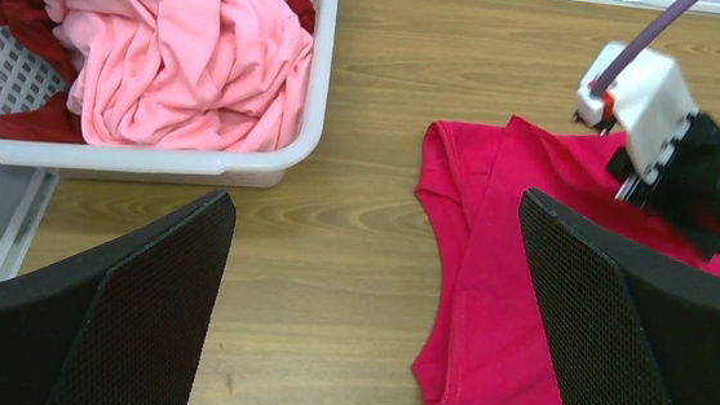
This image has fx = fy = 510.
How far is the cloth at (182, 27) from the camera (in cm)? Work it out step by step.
Real size: about 18.6 cm
Opposite edges: (61, 23), (307, 32)
Apparent size = sqrt((307 - 61)^2 + (32 - 23)^2) = 246 px
Depth = focal length * real size / apparent size = 510 * 18.6 / 246 = 38.6 cm
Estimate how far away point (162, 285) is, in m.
0.106
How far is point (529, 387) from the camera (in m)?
0.364
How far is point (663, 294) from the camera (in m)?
0.074
